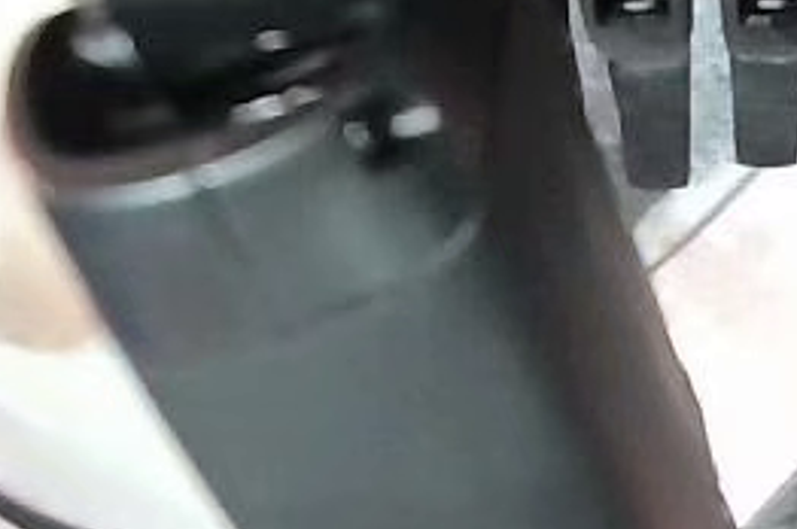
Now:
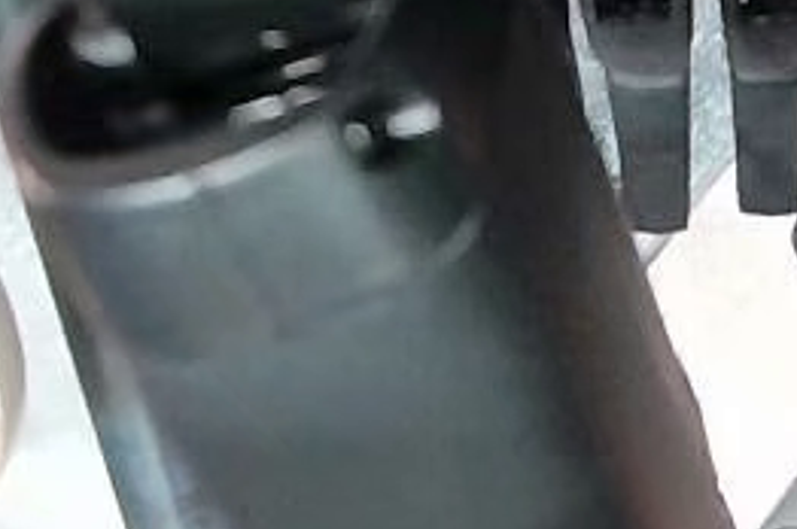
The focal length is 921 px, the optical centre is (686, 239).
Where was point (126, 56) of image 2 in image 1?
on the gripper
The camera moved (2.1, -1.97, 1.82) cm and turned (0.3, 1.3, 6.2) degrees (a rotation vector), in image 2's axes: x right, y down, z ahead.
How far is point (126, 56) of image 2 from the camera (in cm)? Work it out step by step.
Match in image 1: it moves with the camera, so can't triangulate
Estimated depth ≈ 5.2 cm
